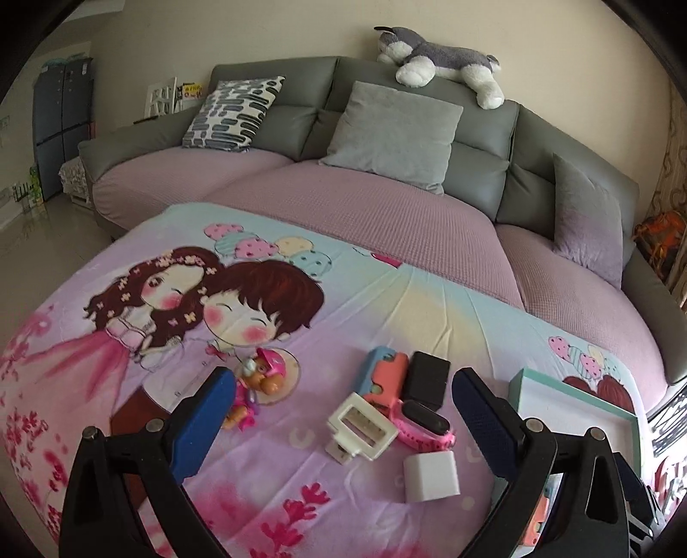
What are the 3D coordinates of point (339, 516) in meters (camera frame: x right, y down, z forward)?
(-0.002, 0.166, 0.148)

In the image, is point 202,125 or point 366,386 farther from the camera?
point 202,125

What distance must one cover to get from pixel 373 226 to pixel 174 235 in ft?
1.188

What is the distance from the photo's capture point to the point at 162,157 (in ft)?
2.525

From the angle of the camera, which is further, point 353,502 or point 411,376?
point 411,376

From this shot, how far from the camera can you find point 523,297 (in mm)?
469

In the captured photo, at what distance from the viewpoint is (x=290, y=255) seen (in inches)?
14.46

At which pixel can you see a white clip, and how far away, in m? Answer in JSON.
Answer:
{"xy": [361, 432], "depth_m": 0.192}

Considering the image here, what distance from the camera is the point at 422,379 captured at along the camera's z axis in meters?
0.226

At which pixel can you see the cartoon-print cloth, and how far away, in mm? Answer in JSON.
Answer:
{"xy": [301, 494], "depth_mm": 157}

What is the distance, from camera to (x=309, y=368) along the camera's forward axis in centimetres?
24.5

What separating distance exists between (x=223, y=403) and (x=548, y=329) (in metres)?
0.472

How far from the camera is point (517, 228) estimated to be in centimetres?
75.4

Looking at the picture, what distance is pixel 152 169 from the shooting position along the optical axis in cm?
66.6

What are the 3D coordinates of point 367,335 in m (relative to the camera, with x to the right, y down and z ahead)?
(0.027, 0.043, 0.285)

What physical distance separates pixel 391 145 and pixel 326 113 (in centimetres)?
39.2

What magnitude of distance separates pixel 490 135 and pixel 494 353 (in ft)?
2.912

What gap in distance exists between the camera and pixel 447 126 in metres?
0.692

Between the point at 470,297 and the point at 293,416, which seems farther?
the point at 470,297
